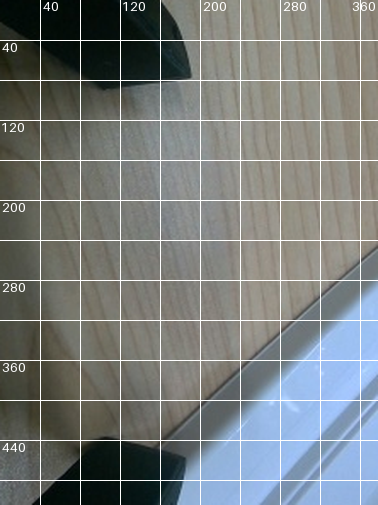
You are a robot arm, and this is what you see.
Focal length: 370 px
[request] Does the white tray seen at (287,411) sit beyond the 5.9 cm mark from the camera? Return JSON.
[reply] {"result": true}
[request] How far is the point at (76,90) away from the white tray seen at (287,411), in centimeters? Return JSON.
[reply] {"result_cm": 11.3}
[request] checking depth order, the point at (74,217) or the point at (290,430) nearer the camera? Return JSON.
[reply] {"result": "point at (74,217)"}
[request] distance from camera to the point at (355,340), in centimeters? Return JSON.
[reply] {"result_cm": 13.6}
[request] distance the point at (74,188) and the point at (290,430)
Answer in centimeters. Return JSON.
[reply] {"result_cm": 10.0}
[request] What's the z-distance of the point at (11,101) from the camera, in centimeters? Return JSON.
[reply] {"result_cm": 8.5}
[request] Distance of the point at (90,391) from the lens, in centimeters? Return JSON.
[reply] {"result_cm": 10.0}
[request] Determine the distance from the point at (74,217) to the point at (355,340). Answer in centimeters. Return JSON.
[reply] {"result_cm": 10.7}
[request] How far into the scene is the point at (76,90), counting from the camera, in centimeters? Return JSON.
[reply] {"result_cm": 9.1}
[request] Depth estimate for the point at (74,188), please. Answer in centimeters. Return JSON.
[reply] {"result_cm": 9.3}
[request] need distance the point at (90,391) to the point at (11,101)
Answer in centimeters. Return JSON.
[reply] {"result_cm": 7.6}
